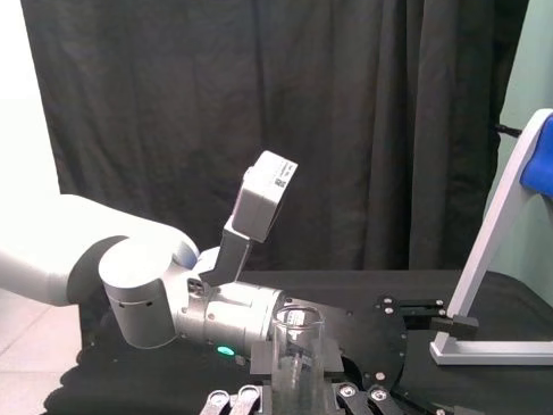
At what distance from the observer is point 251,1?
3.563 feet

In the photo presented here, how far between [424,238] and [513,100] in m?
0.618

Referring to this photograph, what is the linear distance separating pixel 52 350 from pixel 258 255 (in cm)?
91.3

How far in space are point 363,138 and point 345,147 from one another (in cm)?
5.5

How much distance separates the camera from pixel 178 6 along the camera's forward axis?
1121 millimetres

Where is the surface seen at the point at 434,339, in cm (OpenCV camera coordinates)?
(18.9, 15.8, 54.1)

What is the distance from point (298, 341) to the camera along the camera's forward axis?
14.7 centimetres

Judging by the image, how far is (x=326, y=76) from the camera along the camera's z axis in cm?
110.9

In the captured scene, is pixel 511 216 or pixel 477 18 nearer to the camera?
pixel 511 216

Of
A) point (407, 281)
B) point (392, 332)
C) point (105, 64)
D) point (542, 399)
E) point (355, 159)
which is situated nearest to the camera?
point (392, 332)

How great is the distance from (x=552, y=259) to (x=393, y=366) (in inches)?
38.84

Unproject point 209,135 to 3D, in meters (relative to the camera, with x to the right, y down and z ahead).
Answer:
(-0.182, -0.195, 1.211)

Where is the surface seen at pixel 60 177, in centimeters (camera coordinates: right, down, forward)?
(-63.5, -8.7, 129.7)

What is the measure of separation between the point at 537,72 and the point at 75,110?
1.226 m

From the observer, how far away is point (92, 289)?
1.303 feet

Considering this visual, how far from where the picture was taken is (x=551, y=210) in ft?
1.495

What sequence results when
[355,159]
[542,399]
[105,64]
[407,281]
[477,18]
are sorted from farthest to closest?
[105,64]
[355,159]
[477,18]
[407,281]
[542,399]

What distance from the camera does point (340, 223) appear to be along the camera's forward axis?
115.8 centimetres

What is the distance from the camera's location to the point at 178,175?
1261 mm

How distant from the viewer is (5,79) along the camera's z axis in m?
1.861

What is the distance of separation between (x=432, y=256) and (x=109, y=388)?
2.020 ft

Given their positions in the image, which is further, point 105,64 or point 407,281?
point 105,64
